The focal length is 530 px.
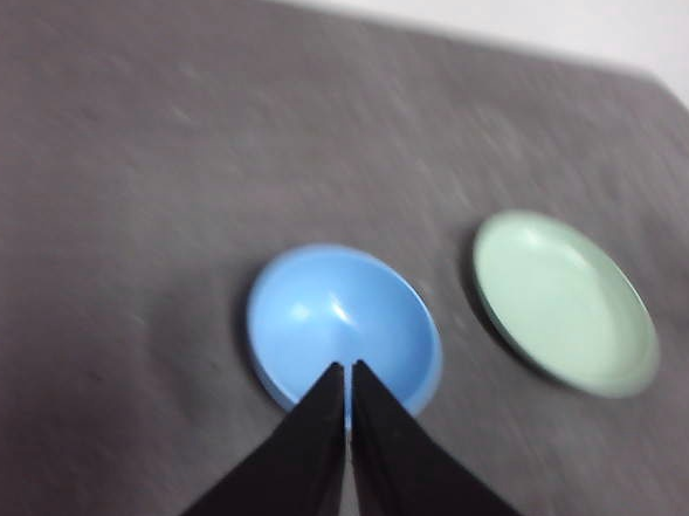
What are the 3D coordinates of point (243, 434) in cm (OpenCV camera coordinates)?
(-6.5, 11.5, 34.8)

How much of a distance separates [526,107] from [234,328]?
0.59m

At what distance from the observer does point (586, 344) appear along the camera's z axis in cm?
51.2

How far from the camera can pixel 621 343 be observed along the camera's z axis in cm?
52.1

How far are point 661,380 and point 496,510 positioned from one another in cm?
55.3

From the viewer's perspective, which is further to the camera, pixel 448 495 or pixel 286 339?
pixel 286 339

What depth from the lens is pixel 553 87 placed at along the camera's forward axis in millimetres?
855

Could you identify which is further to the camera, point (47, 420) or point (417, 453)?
point (47, 420)

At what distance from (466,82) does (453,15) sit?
0.14m

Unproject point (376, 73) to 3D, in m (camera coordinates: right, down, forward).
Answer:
(0.040, -0.236, 0.675)

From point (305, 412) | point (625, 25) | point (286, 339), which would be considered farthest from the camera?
point (625, 25)

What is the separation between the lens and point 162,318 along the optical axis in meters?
0.37

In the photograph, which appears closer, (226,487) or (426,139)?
(226,487)

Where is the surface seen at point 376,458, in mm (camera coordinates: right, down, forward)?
(5, 31, 84)

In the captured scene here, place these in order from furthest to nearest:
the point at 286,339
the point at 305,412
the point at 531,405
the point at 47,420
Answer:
1. the point at 531,405
2. the point at 286,339
3. the point at 47,420
4. the point at 305,412

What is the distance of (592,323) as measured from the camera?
20.98 inches

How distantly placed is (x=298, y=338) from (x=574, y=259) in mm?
342

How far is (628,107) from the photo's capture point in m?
0.92

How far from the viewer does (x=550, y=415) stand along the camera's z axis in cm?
44.9

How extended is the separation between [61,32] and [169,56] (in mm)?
98

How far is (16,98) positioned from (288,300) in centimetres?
28.6

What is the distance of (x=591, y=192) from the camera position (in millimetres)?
696

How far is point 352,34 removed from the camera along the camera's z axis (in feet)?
2.34
